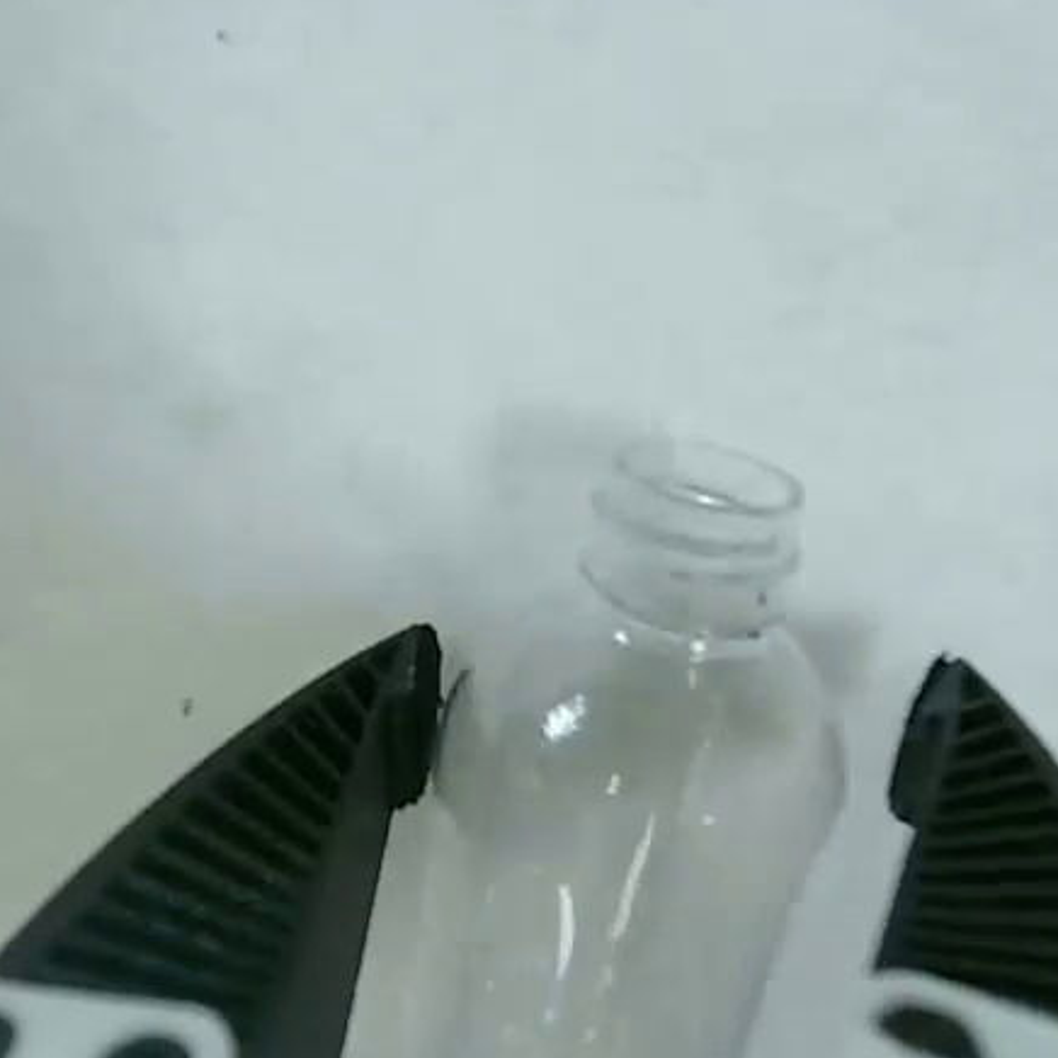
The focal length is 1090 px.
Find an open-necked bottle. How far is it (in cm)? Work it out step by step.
Pixel: (641, 818)
Edges: (443, 785), (840, 800)
Size in the image = sqrt((840 - 443)^2 + (800 - 785)^2) = 397 px
Physical size: about 4.9 cm
Depth = focal length * physical size / size in the image = 1090 * 4.9 / 397 = 13.5 cm
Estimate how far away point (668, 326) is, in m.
0.117
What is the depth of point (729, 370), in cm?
11.9
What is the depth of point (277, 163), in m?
0.113
